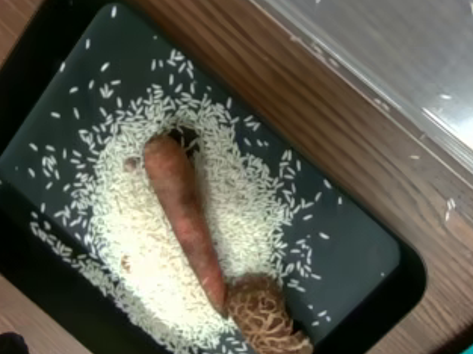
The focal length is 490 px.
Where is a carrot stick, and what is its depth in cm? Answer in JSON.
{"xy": [170, 171], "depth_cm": 29.7}
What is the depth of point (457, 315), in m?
0.314
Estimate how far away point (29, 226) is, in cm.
34.5
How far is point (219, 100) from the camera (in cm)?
30.7
